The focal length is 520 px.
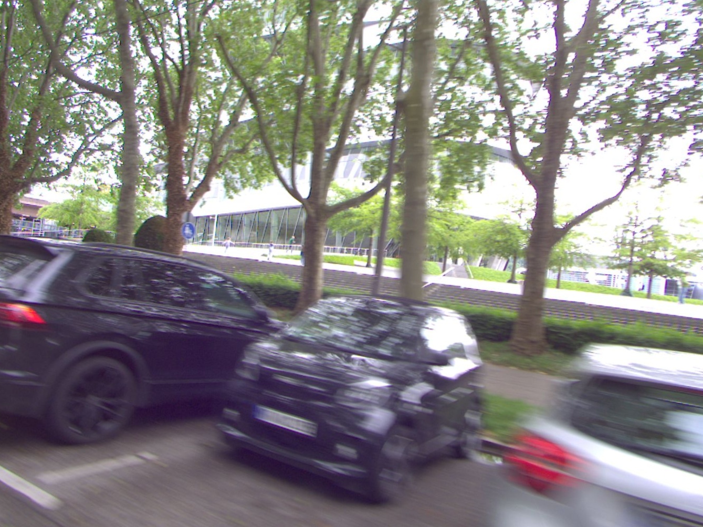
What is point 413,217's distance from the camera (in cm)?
747

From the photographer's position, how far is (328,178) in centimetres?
1802

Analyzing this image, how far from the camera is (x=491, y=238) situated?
40.0m

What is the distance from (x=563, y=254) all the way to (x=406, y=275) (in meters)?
38.8

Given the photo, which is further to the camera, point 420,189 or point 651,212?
point 651,212

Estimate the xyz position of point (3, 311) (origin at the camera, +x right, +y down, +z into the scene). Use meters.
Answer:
(-2.57, 0.34, 3.85)

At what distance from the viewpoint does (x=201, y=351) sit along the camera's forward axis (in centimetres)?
510

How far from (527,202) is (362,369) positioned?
40.8 meters

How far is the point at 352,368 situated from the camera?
400 centimetres

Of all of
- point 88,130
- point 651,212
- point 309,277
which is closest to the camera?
point 309,277

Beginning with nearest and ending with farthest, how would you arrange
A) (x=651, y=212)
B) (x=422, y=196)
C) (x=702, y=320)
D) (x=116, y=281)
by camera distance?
1. (x=116, y=281)
2. (x=422, y=196)
3. (x=702, y=320)
4. (x=651, y=212)

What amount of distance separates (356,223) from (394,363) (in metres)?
40.3

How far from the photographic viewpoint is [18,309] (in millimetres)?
3827

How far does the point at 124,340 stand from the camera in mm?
4360

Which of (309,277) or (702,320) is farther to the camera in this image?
(702,320)

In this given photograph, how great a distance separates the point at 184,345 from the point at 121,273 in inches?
33.8

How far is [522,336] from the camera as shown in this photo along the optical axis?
13303 mm

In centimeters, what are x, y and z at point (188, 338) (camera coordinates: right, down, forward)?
(-156, 70, 494)

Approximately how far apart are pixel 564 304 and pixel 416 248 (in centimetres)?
1898

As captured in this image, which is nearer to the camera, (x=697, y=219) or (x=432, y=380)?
(x=432, y=380)

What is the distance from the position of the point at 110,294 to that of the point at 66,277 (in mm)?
353

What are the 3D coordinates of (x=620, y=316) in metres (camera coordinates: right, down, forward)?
(11.62, 2.20, 22.17)

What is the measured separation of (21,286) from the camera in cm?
398
